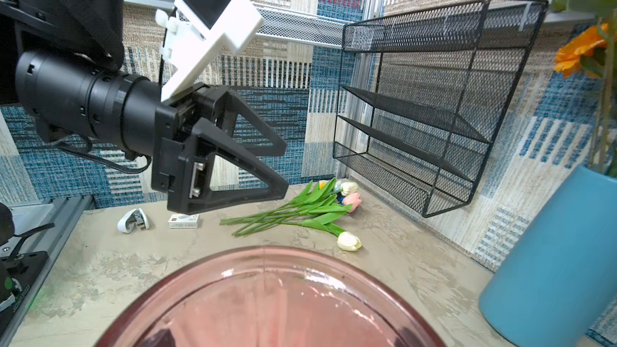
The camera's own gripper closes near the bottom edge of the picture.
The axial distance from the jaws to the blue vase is one hundred forty-one millimetres.
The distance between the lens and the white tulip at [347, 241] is four hundred forty-nine millimetres.
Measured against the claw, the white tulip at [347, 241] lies right.
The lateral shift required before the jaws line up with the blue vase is three hundred nine millimetres to the right.
